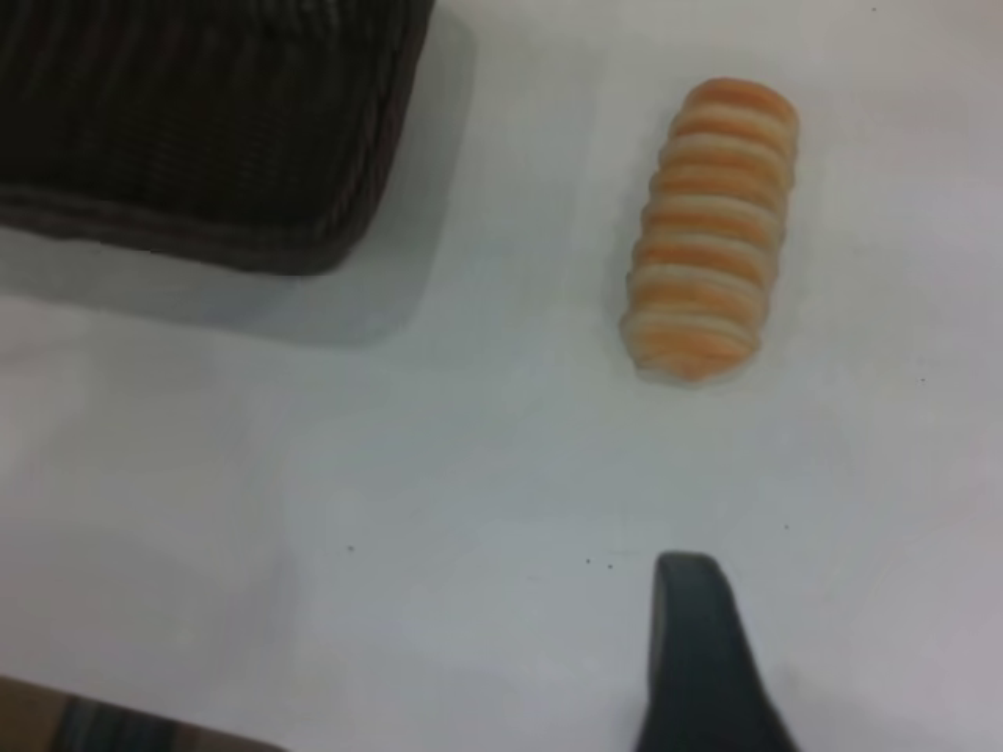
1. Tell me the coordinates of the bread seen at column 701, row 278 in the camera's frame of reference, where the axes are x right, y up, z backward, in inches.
3.5, 1.8, -15.9
